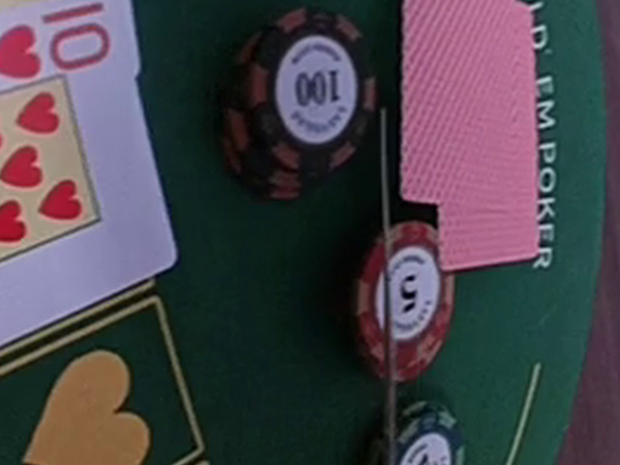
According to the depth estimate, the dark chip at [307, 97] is 18.8cm from the camera.
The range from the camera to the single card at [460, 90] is 23.2cm.
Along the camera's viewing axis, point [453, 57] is 22.9cm out.
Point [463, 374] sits 26.2cm from the camera.
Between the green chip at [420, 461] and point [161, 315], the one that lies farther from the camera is the green chip at [420, 461].
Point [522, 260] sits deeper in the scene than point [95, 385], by 11.1cm.
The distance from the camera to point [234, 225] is 18.9cm.
